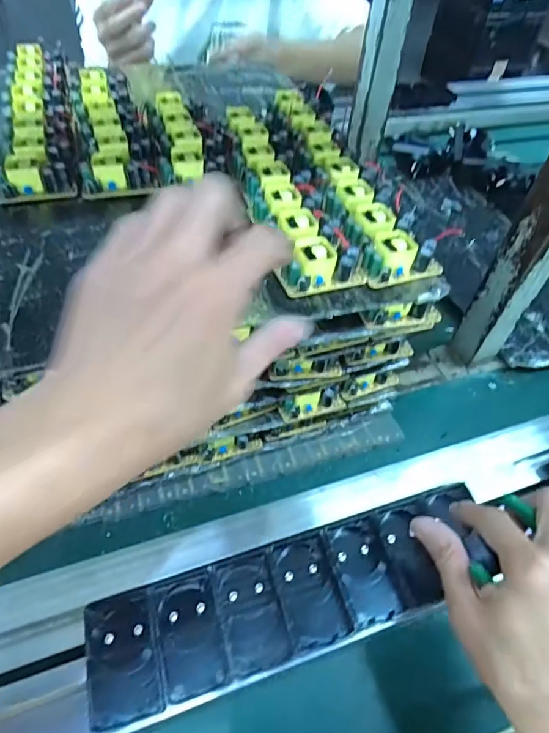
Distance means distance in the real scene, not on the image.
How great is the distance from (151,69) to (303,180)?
319mm

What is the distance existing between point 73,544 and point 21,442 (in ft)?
0.848

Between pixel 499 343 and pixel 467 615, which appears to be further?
pixel 499 343

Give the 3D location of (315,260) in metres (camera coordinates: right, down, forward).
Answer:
(0.029, -0.076, 0.336)

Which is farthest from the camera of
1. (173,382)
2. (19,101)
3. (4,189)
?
(19,101)

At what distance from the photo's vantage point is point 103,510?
0.417 m

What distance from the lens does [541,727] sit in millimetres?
237

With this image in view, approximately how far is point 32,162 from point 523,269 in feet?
1.477

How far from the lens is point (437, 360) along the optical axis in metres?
0.558

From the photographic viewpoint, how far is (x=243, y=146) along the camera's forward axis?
1.425ft

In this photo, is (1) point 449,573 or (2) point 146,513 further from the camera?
(2) point 146,513

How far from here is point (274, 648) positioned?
1.029 feet

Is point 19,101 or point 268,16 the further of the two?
point 268,16

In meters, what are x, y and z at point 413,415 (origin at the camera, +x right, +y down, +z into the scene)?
(0.154, 0.055, 0.520)

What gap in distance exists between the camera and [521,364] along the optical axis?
0.550 meters

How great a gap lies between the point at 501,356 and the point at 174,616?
452 millimetres

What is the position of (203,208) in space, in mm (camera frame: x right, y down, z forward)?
(-34, -75, 224)

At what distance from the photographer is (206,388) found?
0.212 meters

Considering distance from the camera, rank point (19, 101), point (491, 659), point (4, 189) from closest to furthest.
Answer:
point (491, 659) < point (4, 189) < point (19, 101)

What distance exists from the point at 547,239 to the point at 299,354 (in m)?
0.245

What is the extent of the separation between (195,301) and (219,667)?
0.807 ft

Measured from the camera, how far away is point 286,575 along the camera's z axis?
0.349 m

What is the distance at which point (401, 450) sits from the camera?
49.2 centimetres
